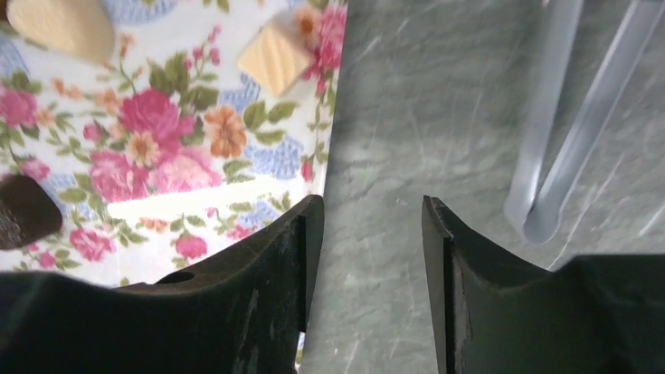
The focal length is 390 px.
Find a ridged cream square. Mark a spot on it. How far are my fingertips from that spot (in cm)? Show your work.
Where the fingertips would meet: at (372, 204), depth ~ 14.9 cm
Ridged cream square: at (275, 59), depth ~ 16.7 cm
Forward = object depth - fingertip depth = 16.7 - 14.9 = 1.8 cm
Right of the fingertips ~ -4.2 cm
Down from the fingertips ~ -5.9 cm
Straight-line distance = sqrt(forward**2 + right**2 + down**2) = sqrt(1.8**2 + (-4.2)**2 + (-5.9)**2) = 7.5 cm
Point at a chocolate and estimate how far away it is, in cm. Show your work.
Position in the image: (27, 211)
Edges: (29, 177), (29, 243)
Size in the image = 243 - 177 = 66 px
Real size ~ 3.1 cm
Distance = focal length * real size / size in the image = 390 * 3.1 / 66 = 18.3 cm
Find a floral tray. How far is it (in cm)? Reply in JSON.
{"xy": [171, 157], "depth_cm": 19.1}
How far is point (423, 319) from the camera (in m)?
0.243
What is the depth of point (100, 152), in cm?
18.7
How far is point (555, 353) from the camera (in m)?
0.049
